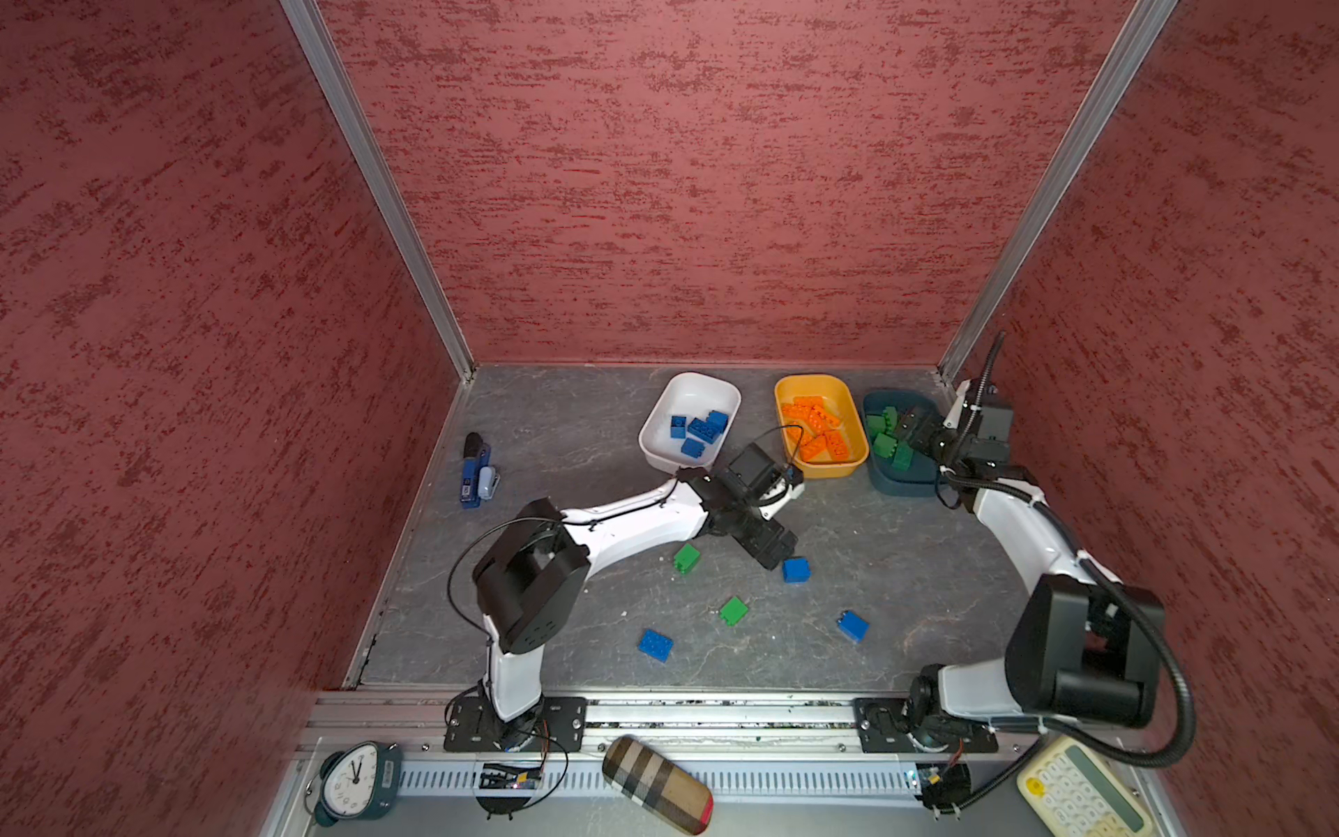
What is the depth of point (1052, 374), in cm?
93.3
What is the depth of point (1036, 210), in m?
0.94
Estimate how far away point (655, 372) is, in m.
1.23
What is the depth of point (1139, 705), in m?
0.43
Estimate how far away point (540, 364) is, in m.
1.26
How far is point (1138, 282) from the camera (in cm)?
76.0
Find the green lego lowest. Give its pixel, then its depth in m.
(735, 610), 0.859 m
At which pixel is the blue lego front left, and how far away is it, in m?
(656, 644), 0.813 m
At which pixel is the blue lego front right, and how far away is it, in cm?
(853, 625), 85.6 cm
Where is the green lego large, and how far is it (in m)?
(686, 556), 0.904 m
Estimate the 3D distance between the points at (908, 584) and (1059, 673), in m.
0.48
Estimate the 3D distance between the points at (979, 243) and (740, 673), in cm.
93.7
